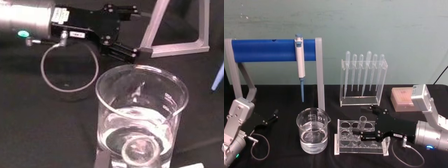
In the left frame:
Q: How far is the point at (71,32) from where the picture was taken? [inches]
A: 16.9 inches
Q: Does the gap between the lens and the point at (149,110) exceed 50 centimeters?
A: No
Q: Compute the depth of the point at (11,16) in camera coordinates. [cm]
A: 41.2 centimeters
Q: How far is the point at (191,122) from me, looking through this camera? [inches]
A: 18.0 inches
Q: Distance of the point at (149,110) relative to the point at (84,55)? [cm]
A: 26.3 centimeters
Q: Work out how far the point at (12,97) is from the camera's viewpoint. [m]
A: 0.473 meters
